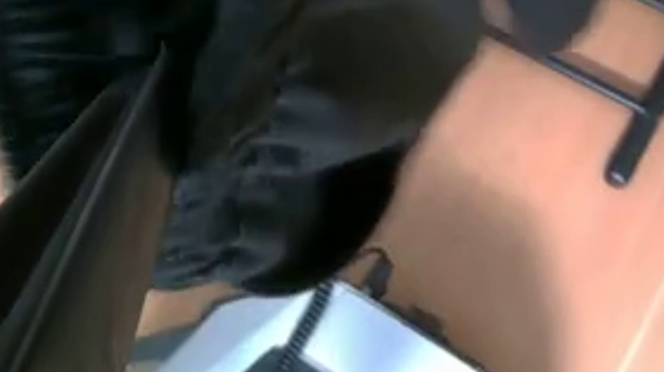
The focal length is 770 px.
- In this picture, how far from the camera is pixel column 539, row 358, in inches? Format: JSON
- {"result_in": 44.7}
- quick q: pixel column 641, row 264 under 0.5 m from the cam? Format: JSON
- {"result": false}
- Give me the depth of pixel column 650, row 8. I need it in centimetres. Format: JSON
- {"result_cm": 115.9}
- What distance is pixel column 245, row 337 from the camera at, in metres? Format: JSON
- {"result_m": 0.978}
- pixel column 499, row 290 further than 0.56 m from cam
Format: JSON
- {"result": true}
